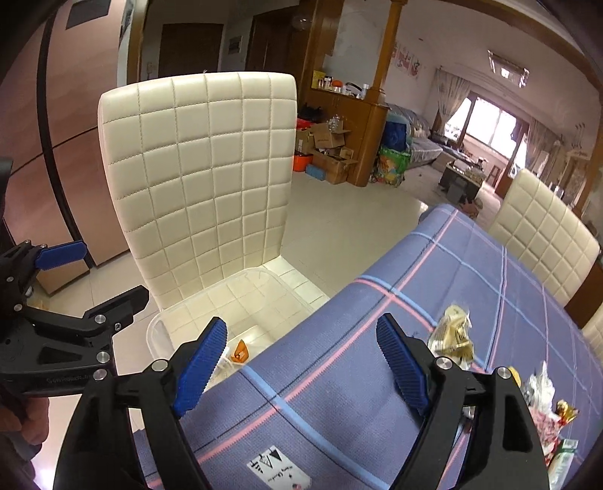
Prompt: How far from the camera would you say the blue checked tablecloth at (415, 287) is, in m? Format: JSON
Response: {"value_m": 0.257}

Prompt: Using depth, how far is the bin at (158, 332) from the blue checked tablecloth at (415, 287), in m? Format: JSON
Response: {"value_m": 0.394}

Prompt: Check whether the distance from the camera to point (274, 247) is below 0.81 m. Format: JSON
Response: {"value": true}

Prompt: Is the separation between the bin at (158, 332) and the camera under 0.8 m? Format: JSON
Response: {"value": true}

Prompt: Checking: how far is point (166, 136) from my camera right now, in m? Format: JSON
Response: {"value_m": 0.292}

